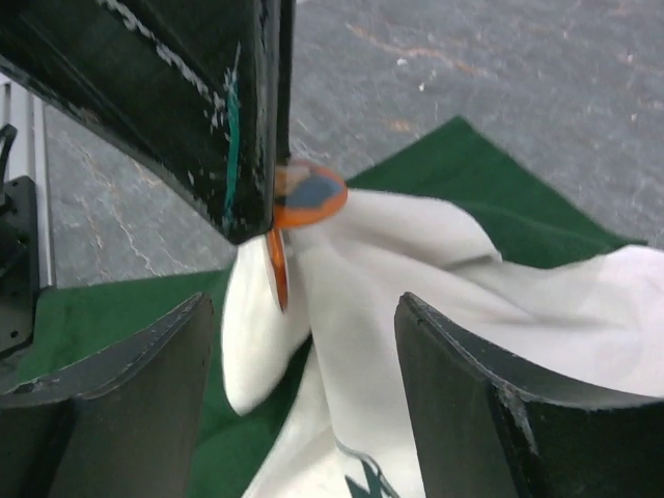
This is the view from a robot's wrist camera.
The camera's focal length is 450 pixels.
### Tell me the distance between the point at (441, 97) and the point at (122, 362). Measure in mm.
406 mm

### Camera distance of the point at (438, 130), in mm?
403 mm

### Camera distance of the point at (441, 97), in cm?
42.7 cm

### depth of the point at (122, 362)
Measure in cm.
8.6 cm

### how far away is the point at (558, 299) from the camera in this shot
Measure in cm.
29.8 cm

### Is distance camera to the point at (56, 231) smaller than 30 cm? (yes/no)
No

